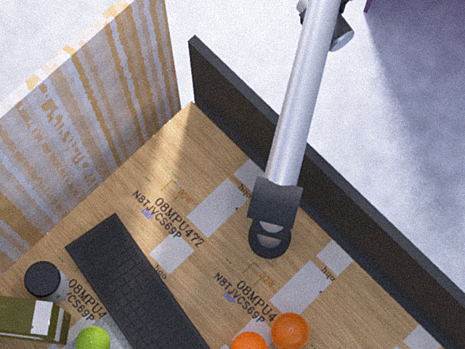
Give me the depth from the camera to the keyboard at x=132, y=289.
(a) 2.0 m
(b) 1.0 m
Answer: a
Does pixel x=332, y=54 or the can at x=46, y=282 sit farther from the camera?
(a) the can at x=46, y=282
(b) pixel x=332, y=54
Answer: b
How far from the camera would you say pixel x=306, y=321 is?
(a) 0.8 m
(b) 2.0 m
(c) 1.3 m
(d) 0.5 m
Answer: b
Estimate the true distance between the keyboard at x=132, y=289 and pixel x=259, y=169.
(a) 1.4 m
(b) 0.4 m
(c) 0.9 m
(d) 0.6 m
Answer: b
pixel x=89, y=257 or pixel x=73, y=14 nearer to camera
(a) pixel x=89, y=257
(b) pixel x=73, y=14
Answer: a
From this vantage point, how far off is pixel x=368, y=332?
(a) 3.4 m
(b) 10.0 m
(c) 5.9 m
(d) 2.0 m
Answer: d
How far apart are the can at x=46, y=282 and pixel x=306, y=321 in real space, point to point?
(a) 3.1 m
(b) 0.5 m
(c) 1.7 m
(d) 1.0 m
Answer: b
